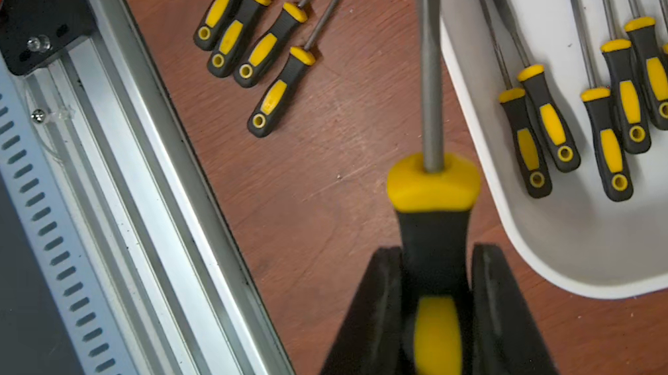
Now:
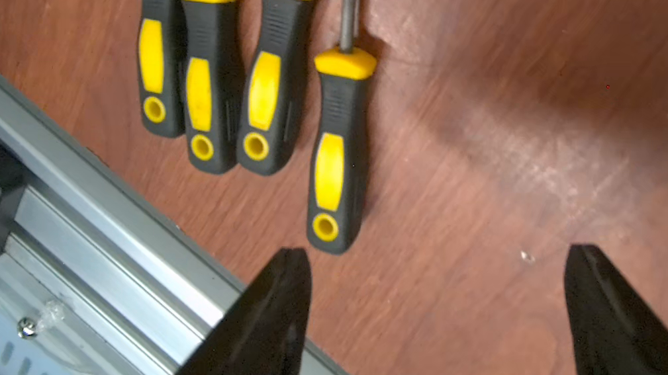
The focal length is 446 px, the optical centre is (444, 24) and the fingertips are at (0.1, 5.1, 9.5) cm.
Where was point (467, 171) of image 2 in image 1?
[331, 126]
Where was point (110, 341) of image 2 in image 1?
[84, 146]
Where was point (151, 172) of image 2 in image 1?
[173, 62]
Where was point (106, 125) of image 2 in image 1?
[162, 26]
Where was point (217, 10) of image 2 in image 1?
[257, 5]
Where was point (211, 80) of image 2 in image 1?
[240, 33]
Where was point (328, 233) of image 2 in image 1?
[259, 124]
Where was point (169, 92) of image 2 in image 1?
[215, 29]
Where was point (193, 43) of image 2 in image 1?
[240, 14]
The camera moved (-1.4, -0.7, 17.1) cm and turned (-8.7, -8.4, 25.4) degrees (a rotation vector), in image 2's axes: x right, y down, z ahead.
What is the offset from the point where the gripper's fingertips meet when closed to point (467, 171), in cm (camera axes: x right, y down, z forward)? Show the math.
Same point in image 1: (331, 126)
Lens distortion: small
With the camera's turn undone = (331, 126) rotated by (8.7, 8.4, -25.4) degrees = (436, 80)
Shift in y = 80 - 171 = -91 px
Pixels from centre = 80 - 24 = 56 px
Depth = (focal length * move down - pixels from centre * move ahead) / shift = (446 * (-0.7) - 56 * 17.1) / (-91) = (-312.2 - 957.6) / (-91) = -1269.8 / (-91) = 14.0 cm
Right of the camera: about 0.7 cm
Down from the camera: about 4.3 cm
Offset = (right, down, depth) - fingertips = (0.7, 4.3, 14.0) - (0.1, 5.1, 9.5) = (0.6, -0.8, 4.5) cm
Between the fingers? no
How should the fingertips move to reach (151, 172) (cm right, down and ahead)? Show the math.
Same point in image 1: (173, 62)
Lens distortion: small
With the camera's turn undone = (173, 62) rotated by (8.7, 8.4, -25.4) degrees = (282, 85)
Shift in x = 282 - 151 = 131 px
Pixels from centre = 282 - 444 = -162 px
Depth = (focal length * move right - pixels from centre * move ahead) / shift = (446 * (-1.4) - (-162) * 17.1) / 131 = (-624.4 - (-2770.2)) / 131 = 2145.8 / 131 = 16.4 cm
Right of the camera: about -10.8 cm
Down from the camera: about 5.1 cm
Offset = (right, down, depth) - fingertips = (-10.8, 5.1, 16.4) - (0.1, 5.1, 9.5) = (-10.9, 0.0, 6.9) cm
Between the fingers? no
